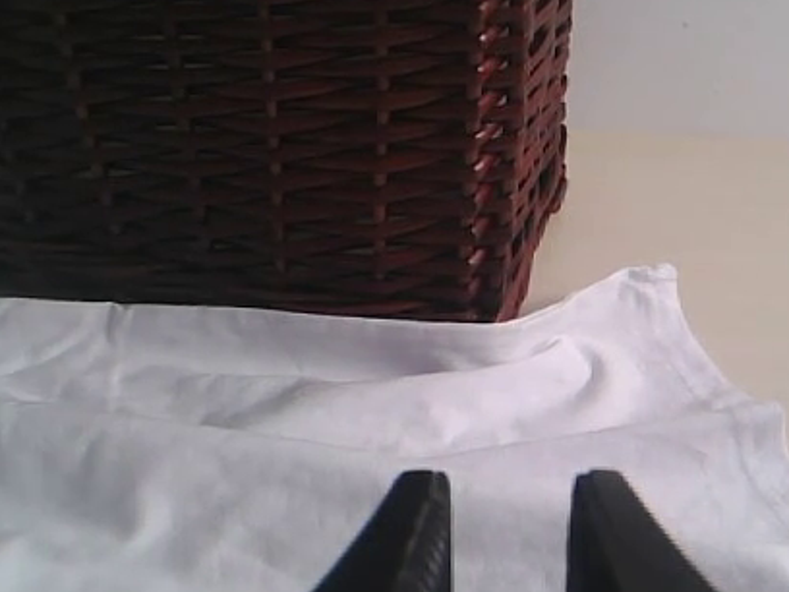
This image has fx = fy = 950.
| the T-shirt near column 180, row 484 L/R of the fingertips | left |
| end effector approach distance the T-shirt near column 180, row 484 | 20 cm |
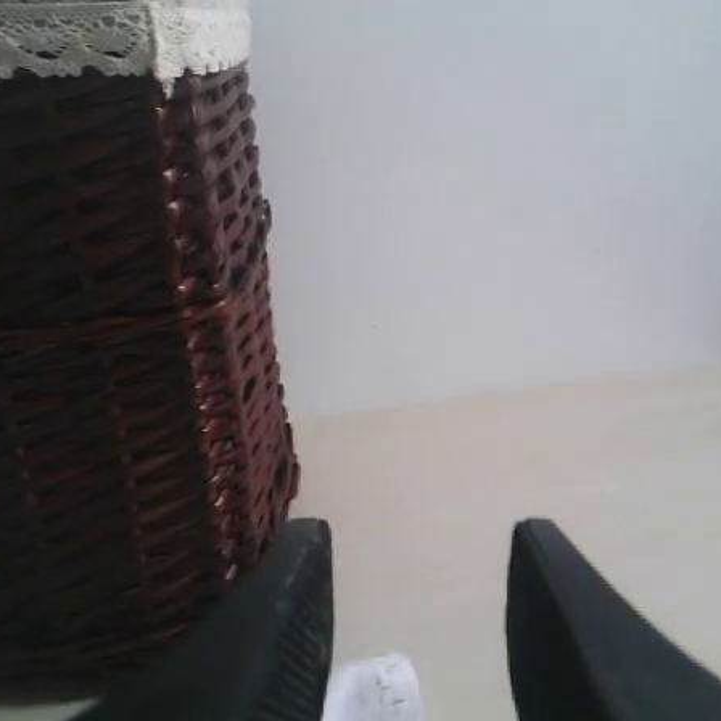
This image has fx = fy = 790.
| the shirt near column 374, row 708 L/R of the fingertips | left |
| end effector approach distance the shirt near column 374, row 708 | 20 cm |
